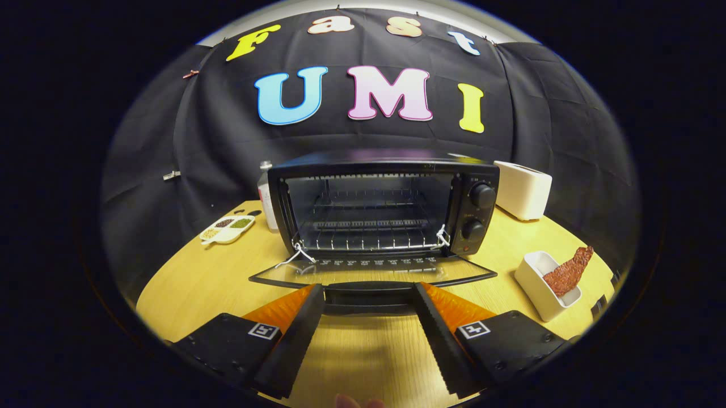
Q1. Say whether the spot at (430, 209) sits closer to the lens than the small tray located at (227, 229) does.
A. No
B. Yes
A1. B

